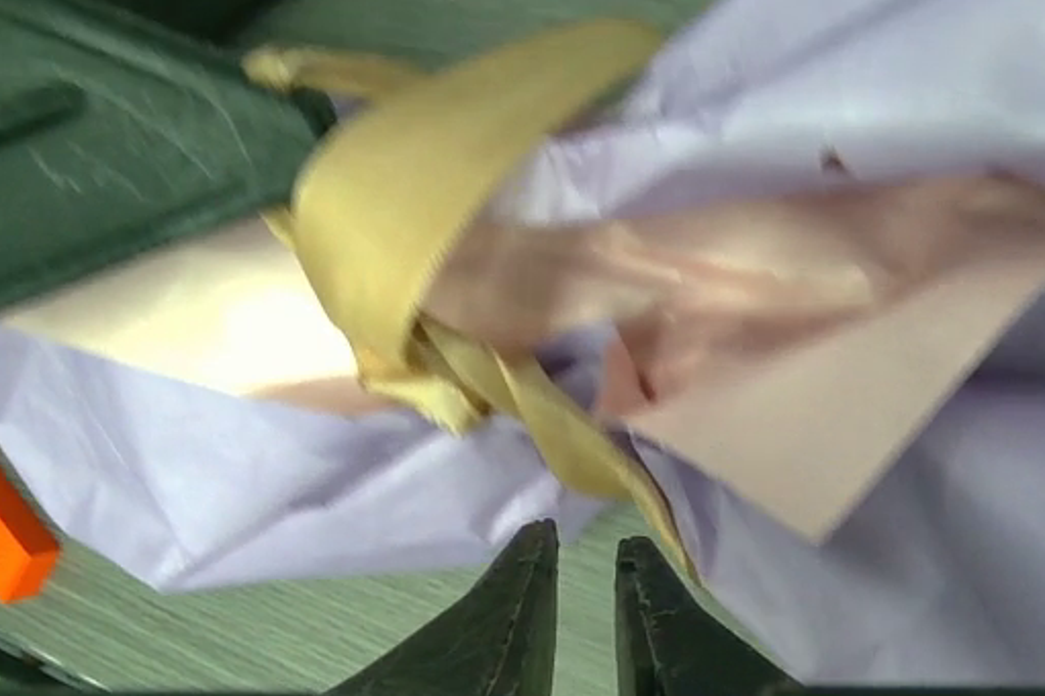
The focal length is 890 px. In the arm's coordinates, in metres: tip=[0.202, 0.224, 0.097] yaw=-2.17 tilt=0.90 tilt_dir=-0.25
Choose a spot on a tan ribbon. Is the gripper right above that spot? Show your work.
Tan ribbon: pixel (405, 172)
Where the gripper would land: (719, 502)
Error right in the picture: about -0.016 m
Error up in the picture: about 0.059 m
Picture right, in the arm's axes = (cos(yaw), sin(yaw)) = (cos(-2.17), sin(-2.17)) = (-0.564, -0.826)
Picture up, in the arm's axes = (-sin(yaw), cos(yaw)) = (0.826, -0.564)
Move = error right * picture right + error up * picture up = -0.016 * (-0.564, -0.826) + 0.059 * (0.826, -0.564) = (0.058, -0.020) m
Goal = tip + move = (0.202, 0.224) + (0.058, -0.020) = (0.260, 0.204) m
Length of the move = sqrt(0.058^2 + (-0.020)^2) = 0.061 m
Lined up (within 0.02 m)? 0.061 >= 0.02, so no
